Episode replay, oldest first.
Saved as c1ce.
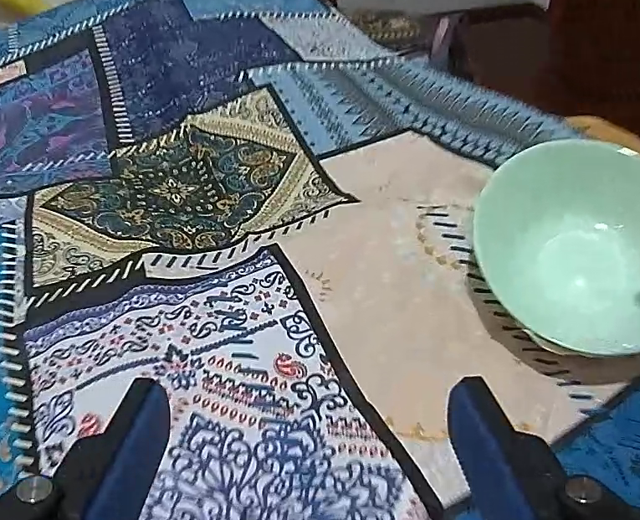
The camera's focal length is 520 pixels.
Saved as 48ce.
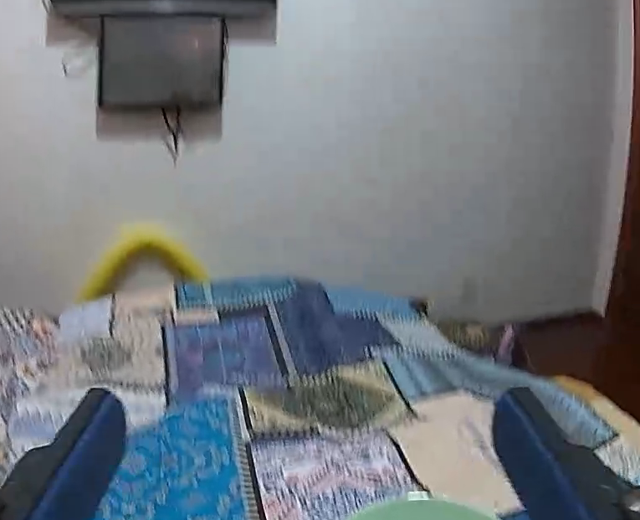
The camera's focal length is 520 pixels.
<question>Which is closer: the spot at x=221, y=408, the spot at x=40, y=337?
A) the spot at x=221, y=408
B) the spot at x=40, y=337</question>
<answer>A</answer>
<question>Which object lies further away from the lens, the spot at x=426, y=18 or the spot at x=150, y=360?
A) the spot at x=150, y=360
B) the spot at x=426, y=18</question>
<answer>B</answer>
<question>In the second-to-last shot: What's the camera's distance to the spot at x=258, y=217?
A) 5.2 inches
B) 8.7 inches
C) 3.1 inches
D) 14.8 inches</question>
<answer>D</answer>
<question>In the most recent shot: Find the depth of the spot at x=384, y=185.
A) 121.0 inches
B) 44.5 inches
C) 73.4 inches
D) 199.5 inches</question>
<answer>C</answer>
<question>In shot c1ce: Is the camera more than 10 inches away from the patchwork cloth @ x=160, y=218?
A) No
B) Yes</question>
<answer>B</answer>
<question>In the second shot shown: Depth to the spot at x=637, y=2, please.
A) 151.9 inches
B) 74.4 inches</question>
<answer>B</answer>
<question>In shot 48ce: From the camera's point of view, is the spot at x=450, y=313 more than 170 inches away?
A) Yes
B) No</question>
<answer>B</answer>
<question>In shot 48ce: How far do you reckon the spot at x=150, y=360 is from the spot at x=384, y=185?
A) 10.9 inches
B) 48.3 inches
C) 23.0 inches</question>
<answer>B</answer>
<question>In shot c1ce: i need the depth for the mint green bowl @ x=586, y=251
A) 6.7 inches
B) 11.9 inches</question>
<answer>B</answer>
